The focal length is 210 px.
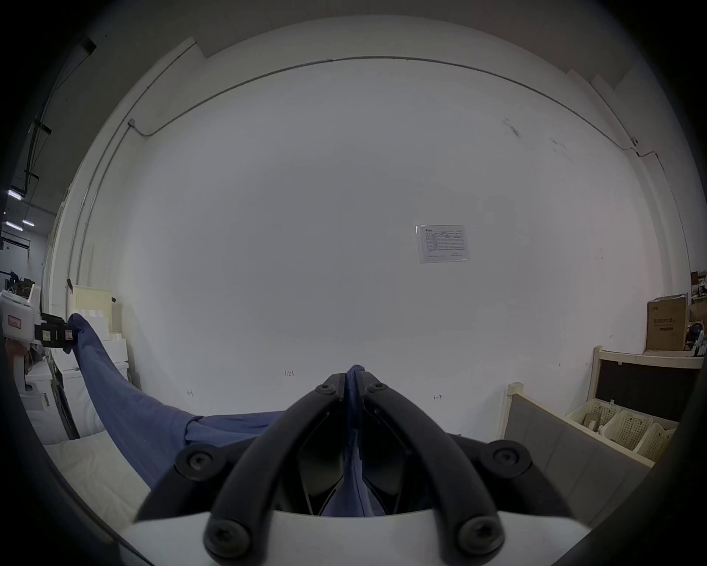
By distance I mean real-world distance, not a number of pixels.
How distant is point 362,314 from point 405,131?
96.4cm

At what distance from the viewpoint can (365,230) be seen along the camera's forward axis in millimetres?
852

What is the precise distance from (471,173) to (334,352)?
105.5cm

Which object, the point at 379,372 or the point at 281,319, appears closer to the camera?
the point at 379,372

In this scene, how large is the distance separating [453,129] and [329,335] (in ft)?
4.12

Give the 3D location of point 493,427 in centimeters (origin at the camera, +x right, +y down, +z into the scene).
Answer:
(66.3, 68.3, 68.9)

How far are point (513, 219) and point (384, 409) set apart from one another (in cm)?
112.2

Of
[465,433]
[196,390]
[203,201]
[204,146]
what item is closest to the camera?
[465,433]

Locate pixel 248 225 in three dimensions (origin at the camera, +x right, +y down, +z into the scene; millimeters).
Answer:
(-513, -281, 906)

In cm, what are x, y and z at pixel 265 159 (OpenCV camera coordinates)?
(-48.3, -67.6, 95.1)

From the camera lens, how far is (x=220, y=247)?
906mm

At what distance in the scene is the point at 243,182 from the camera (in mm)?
944

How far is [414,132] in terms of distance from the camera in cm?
89.6

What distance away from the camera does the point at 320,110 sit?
0.97 meters

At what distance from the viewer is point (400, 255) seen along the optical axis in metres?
0.83

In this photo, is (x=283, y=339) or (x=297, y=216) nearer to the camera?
(x=283, y=339)

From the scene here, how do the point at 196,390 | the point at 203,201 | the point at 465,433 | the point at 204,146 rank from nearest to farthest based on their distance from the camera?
1. the point at 465,433
2. the point at 196,390
3. the point at 203,201
4. the point at 204,146

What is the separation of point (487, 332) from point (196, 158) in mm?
2023

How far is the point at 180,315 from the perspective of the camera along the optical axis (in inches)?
34.79

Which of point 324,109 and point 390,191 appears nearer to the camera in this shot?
point 390,191

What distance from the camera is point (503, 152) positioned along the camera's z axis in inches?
33.12

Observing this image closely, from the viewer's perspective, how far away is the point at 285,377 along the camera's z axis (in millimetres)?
802

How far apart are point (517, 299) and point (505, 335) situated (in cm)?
17.6
